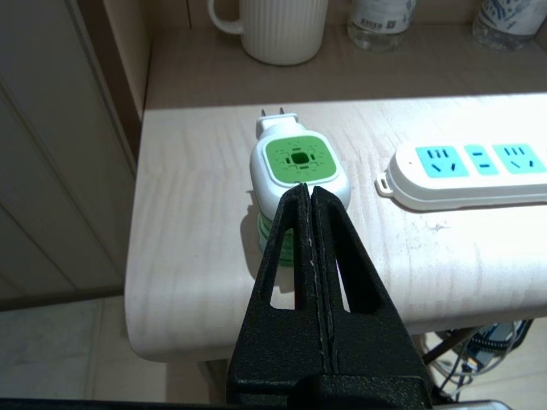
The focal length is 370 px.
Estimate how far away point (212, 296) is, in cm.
24.4
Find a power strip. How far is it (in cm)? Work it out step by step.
Pixel: (439, 177)
Edges: (492, 144), (493, 205)
Apparent span = √((493 - 492)² + (205 - 144)²) = 61 px
Physical span ≈ 4.9 cm
Distance from the camera = focal length × physical span / apparent span = 370 × 4.9 / 61 = 29.7 cm
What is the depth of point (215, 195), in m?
0.286
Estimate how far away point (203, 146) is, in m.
0.319
